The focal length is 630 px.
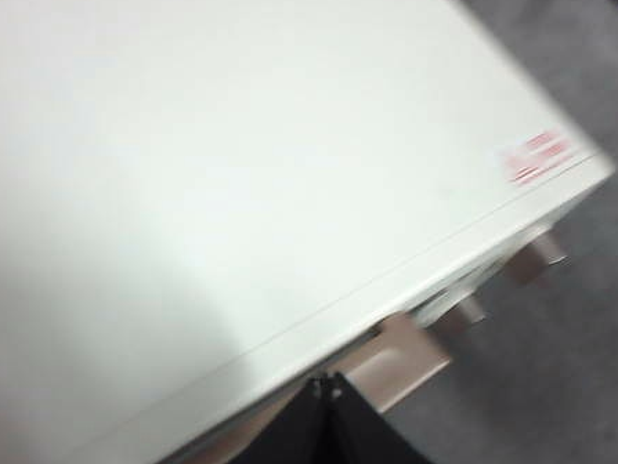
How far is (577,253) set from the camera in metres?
0.566

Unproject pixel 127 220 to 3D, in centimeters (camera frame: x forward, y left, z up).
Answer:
(21.0, 6.0, 0.4)

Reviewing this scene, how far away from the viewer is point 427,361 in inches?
8.88

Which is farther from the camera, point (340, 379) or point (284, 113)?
point (284, 113)

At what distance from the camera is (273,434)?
0.326 ft

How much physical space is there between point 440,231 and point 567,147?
9.7 cm

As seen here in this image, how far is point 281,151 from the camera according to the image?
0.246 metres

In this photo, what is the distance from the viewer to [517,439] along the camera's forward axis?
443 millimetres

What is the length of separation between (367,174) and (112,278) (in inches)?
4.23

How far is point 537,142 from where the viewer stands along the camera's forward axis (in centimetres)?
29.6

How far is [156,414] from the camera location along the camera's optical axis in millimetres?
180

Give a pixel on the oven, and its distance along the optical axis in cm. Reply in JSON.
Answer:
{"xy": [191, 171], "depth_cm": 22.8}

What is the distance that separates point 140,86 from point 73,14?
0.040m

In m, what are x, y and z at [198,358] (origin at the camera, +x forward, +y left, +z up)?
(0.192, 0.034, -0.039)

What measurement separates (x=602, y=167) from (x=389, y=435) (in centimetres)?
24.8

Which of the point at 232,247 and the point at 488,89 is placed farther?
the point at 488,89

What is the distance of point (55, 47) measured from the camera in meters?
0.238

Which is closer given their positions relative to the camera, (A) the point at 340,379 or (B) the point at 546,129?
(A) the point at 340,379
